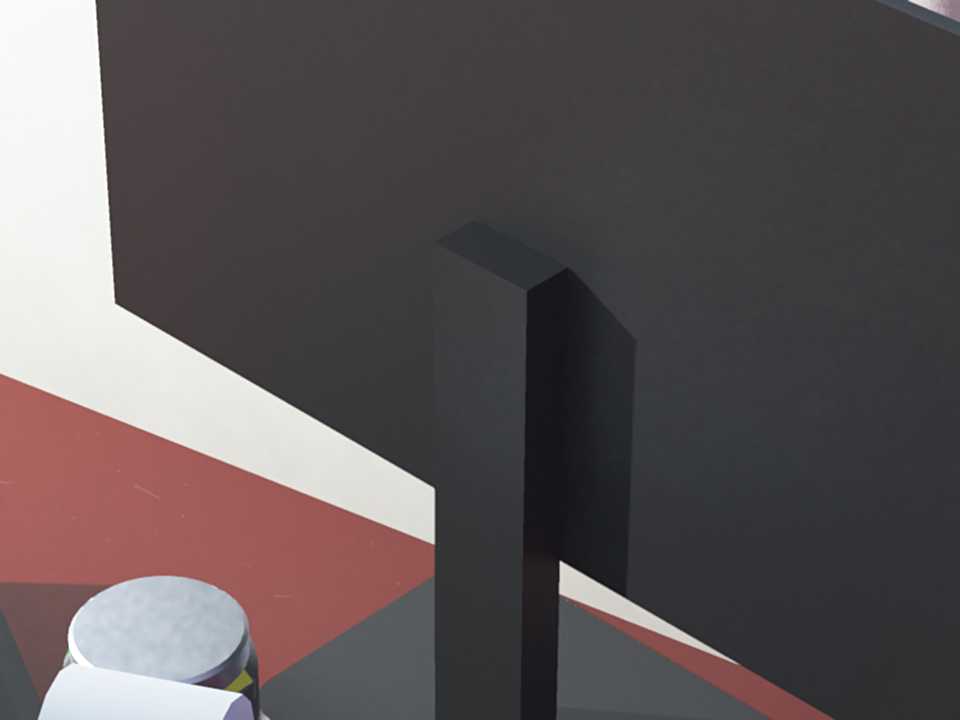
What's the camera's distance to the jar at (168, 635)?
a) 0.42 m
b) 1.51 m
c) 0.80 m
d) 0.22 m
b
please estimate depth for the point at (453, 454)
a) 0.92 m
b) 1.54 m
b
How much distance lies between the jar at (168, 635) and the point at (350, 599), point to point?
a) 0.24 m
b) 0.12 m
a
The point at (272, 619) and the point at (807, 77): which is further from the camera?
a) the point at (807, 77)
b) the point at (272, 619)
b
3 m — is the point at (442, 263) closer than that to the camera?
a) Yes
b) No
a
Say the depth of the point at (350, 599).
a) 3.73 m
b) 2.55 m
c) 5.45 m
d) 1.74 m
d
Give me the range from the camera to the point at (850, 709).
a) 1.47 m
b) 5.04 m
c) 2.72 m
a
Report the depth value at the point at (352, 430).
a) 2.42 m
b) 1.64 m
b
